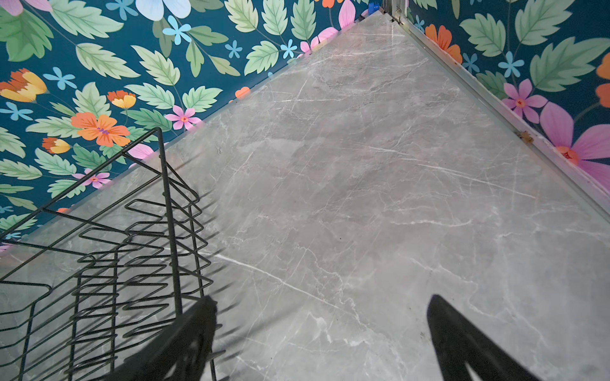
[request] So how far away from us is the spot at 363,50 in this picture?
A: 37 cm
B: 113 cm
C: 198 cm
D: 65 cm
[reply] A
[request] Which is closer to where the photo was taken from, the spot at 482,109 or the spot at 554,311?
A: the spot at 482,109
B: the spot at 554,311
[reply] B
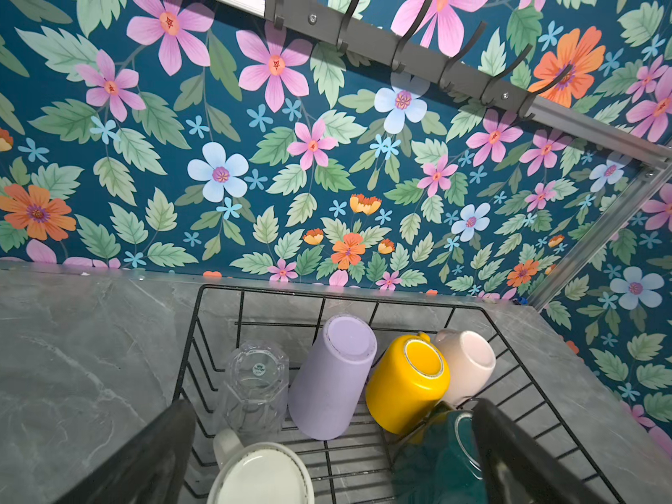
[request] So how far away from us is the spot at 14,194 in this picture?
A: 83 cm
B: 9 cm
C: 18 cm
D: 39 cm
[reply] D
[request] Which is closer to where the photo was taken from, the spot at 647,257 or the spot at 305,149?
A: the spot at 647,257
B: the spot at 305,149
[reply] B
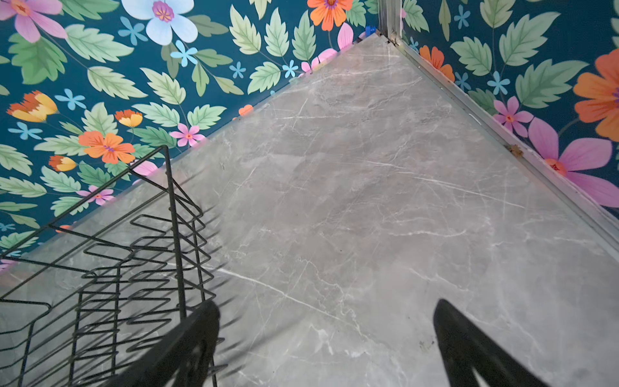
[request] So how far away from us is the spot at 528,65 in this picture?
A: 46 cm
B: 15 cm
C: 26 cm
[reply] C
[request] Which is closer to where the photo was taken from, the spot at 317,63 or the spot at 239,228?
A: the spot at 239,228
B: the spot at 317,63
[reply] A
